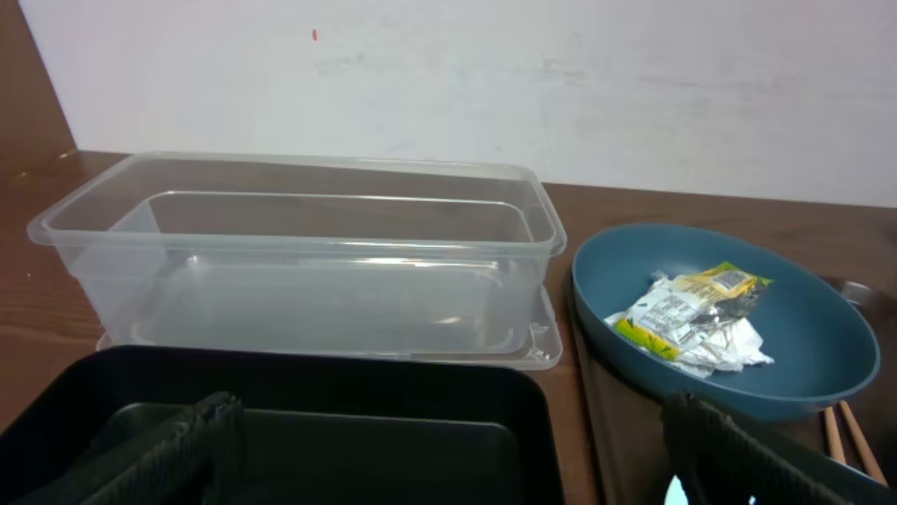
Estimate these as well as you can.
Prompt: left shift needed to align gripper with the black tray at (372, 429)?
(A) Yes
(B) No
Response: (A) Yes

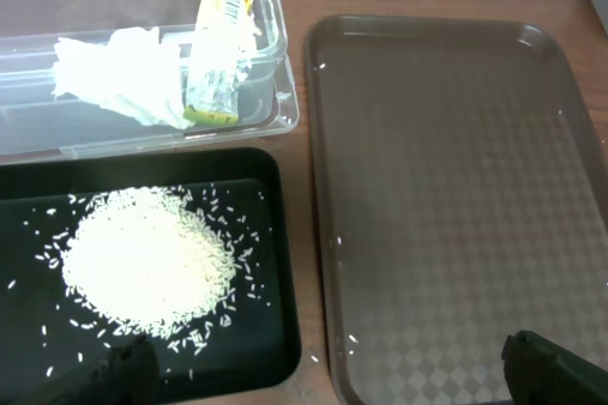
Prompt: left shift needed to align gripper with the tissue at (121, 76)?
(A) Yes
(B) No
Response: (A) Yes

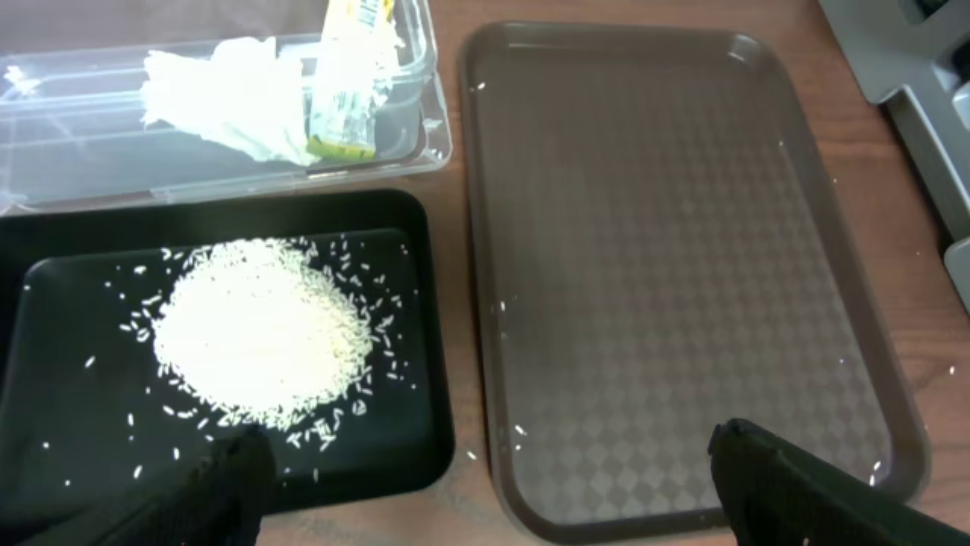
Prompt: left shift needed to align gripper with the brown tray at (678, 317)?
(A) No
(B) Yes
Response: (A) No

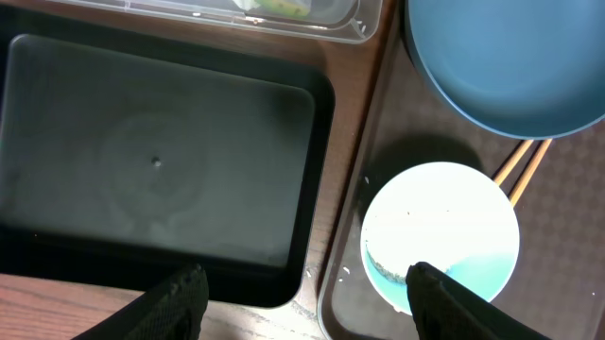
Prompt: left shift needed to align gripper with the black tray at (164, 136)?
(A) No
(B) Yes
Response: (B) Yes

